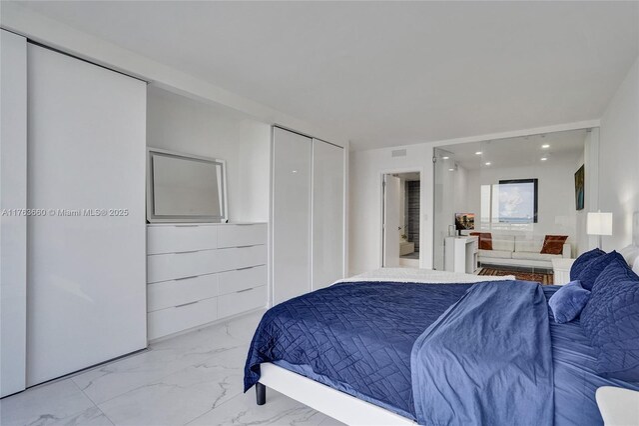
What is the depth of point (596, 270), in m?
2.082
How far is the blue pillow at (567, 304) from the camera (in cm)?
172.9
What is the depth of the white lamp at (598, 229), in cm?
295.7
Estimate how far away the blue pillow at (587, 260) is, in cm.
249.6
